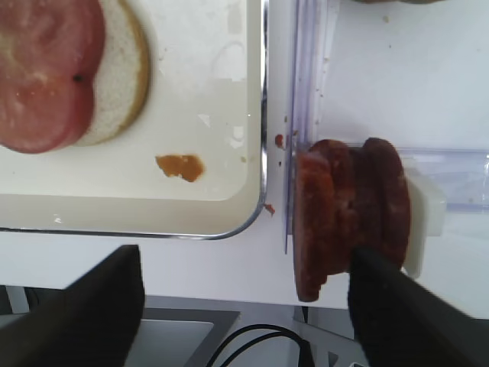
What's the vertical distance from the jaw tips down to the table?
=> 0.090 m
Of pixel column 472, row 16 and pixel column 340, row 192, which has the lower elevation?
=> pixel column 472, row 16
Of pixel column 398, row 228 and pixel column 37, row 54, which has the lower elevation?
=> pixel column 37, row 54
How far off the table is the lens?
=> 0.188 m
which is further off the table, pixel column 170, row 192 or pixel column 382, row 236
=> pixel column 382, row 236
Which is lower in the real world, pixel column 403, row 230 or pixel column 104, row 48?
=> pixel column 104, row 48
